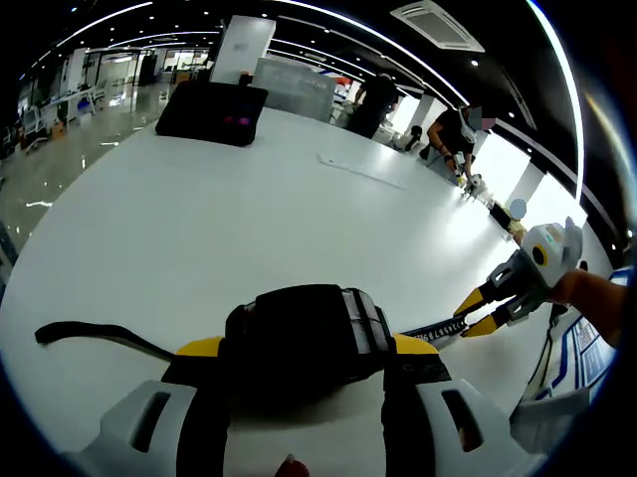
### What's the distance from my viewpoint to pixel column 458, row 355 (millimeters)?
Its depth is about 189 mm.

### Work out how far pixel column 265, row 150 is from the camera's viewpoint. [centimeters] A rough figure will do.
Approximately 42 cm.

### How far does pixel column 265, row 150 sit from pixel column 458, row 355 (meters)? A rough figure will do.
Best guess: 0.51 m.

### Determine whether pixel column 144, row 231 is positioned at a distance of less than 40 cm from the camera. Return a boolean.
true

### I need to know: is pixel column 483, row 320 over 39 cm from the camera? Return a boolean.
false

